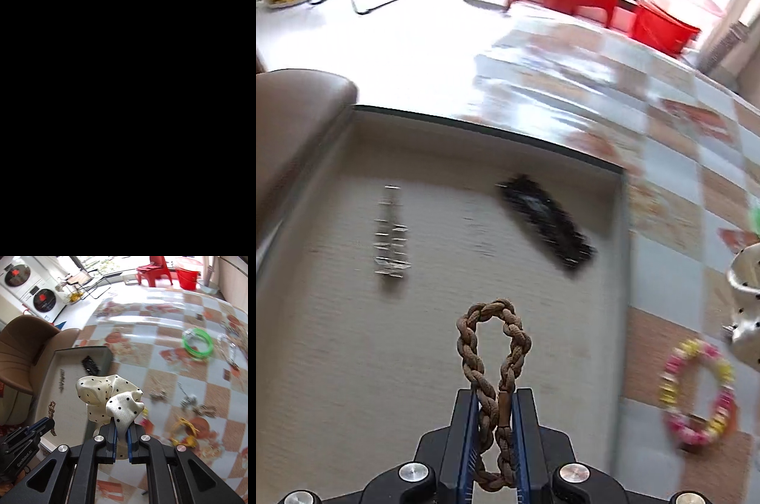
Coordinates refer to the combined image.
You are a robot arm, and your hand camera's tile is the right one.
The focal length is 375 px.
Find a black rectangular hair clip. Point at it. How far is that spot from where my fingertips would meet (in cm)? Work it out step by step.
Where the fingertips would meet: pixel (495, 402), depth ≈ 13.1 cm
Black rectangular hair clip: pixel (546, 224), depth ≈ 24.8 cm
Ahead = object depth − fingertip depth = 24.8 − 13.1 = 11.7 cm
Right of the fingertips ≈ 3.5 cm
Down from the fingertips ≈ -8.9 cm
Straight-line distance = √(ahead² + right² + down²) = √(11.7² + 3.5² + (-8.9)²) = 15.1 cm
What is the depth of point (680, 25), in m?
1.109
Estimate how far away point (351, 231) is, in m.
0.230
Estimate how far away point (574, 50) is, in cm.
36.5
